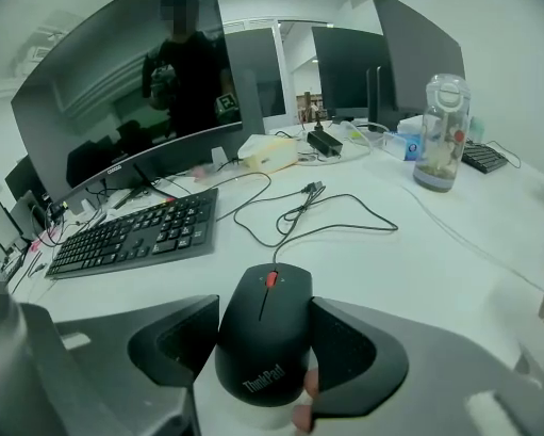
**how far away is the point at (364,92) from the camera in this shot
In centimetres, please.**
about 54.5 cm

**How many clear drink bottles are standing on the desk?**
There is one clear bottle on the desk.

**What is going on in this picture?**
A gripper is positioned around a black ThinkPad mouse on a white desk, with a keyboard, monitors, cables and a clear bottle further back.

